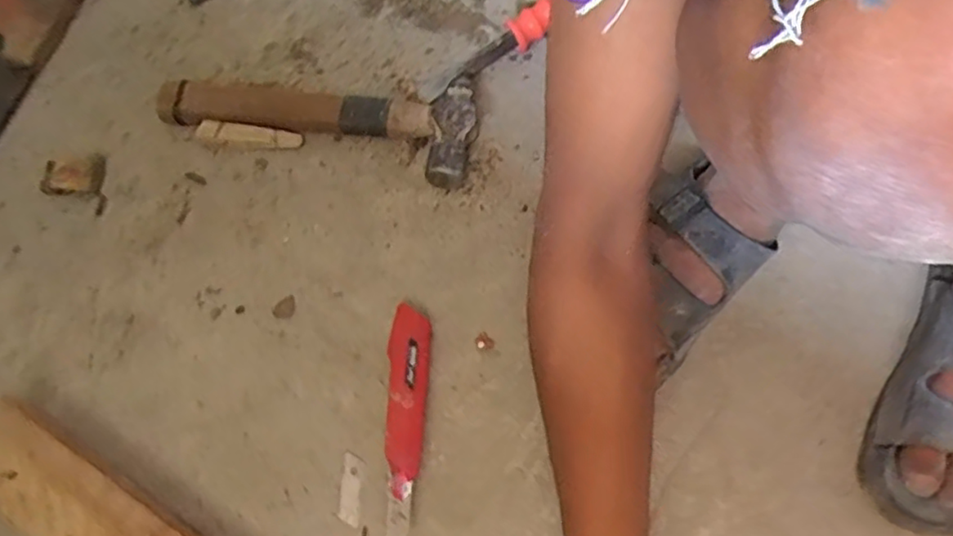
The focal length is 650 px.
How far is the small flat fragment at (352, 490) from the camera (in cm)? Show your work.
Opposite edges: (352, 453), (348, 524)
Physical size parallel to the image plane ≈ 5.5 cm
Apparent size = sqrt((352 - 348)^2 + (524 - 453)^2) = 71 px
Distance from the camera = focal length * physical size / apparent size = 650 * 5.5 / 71 = 50.4 cm
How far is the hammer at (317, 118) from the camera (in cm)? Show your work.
Opposite edges: (161, 120), (477, 120)
Physical size parallel to the image plane ≈ 30.0 cm
Apparent size = 477 - 161 = 316 px
Distance from the camera = focal length * physical size / apparent size = 650 * 30.0 / 316 = 61.7 cm
